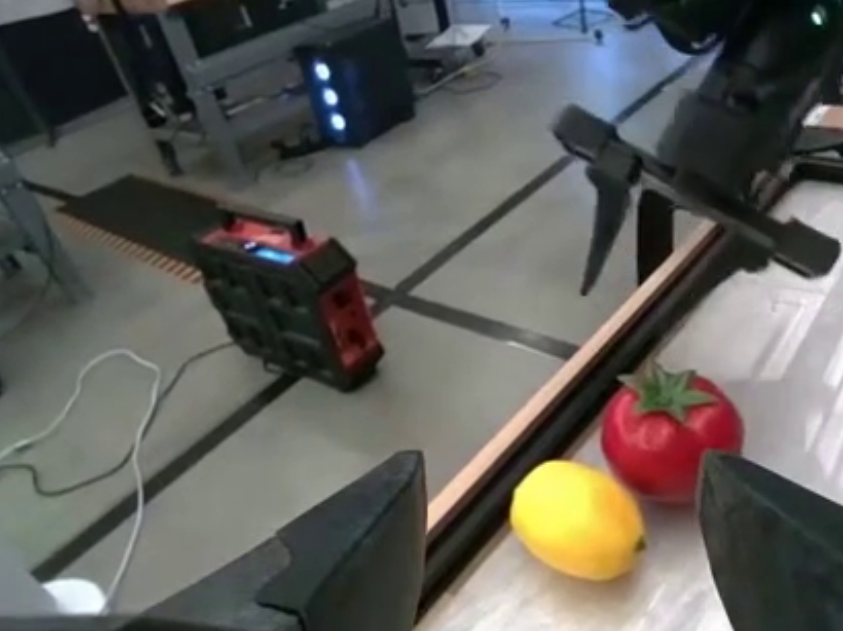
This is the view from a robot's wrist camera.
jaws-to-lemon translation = right 2.5 cm, down 11.5 cm, forward 16.4 cm
